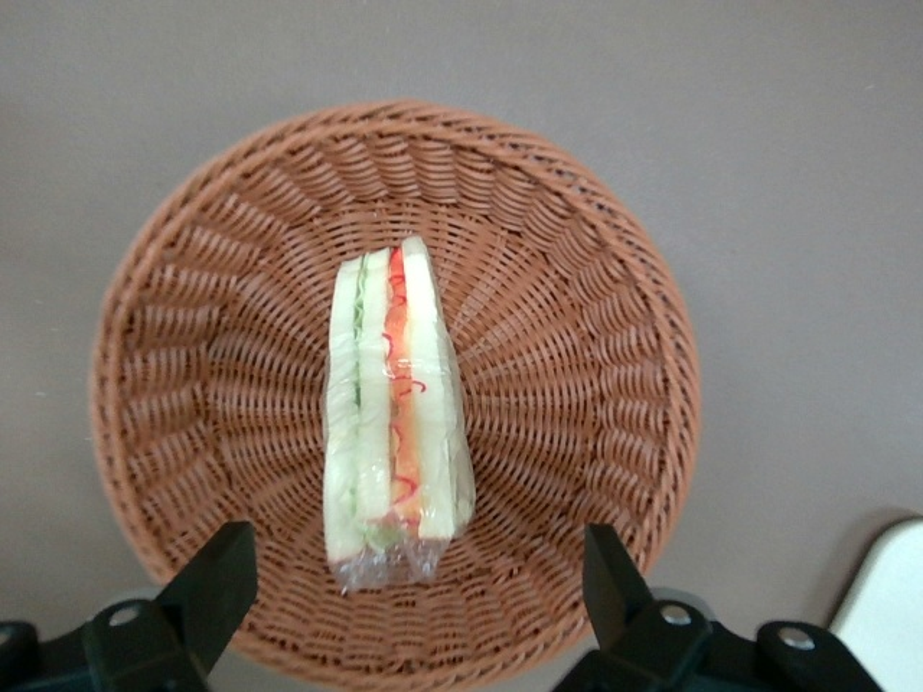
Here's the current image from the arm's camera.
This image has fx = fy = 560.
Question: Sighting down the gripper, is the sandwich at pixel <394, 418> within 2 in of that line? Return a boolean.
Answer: true

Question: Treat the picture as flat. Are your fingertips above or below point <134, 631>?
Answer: In the picture, the fingertips are above point <134, 631>.

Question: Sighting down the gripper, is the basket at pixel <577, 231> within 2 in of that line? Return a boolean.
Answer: false

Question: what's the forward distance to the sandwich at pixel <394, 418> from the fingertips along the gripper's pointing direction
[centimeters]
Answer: Around 5.6 cm forward.

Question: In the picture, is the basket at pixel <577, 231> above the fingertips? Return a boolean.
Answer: True.

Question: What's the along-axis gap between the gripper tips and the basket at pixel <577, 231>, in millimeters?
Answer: It's 120 mm.

